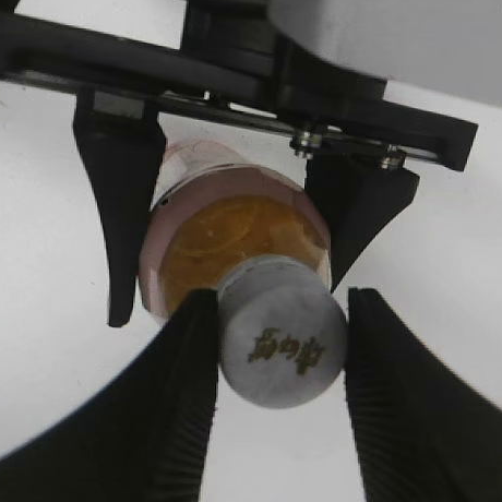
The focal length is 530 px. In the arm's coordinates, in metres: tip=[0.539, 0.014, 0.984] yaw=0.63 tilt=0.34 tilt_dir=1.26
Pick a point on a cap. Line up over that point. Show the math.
Cap: pixel (284, 348)
Where the gripper would land: (284, 332)
Gap right in the image: about -0.002 m
Gap up in the image: about 0.000 m
Image right, in the arm's axes = (cos(yaw), sin(yaw)) = (cos(0.63), sin(0.63)) = (0.808, 0.589)
Image up, in the arm's axes = (-sin(yaw), cos(yaw)) = (-0.589, 0.808)
Move = gap right * image right + gap up * image up = -0.002 * (0.808, 0.589) + 0.000 * (-0.589, 0.808) = (-0.002, -0.001) m
Goal = tip + move = (0.539, 0.014) + (-0.002, -0.001) = (0.537, 0.013) m
Distance to move = sqrt((-0.002)^2 + (-0.001)^2) = 0.002 m
Lined up to begin with (within 0.02 m)? 0.002 < 0.02, so yes
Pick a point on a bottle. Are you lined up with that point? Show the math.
Bottle: pixel (224, 239)
Where the gripper would land: (284, 332)
Gap right in the image: about -0.007 m
Gap up in the image: about 0.014 m
Image right, in the arm's axes = (cos(yaw), sin(yaw)) = (cos(0.63), sin(0.63)) = (0.808, 0.589)
Image up, in the arm's axes = (-sin(yaw), cos(yaw)) = (-0.589, 0.808)
Move = gap right * image right + gap up * image up = -0.007 * (0.808, 0.589) + 0.014 * (-0.589, 0.808) = (-0.014, 0.007) m
Goal = tip + move = (0.539, 0.014) + (-0.014, 0.007) = (0.525, 0.021) m
Distance to move = sqrt((-0.014)^2 + 0.007^2) = 0.016 m
Lined up (within 0.02 m)? 0.016 < 0.02, so yes
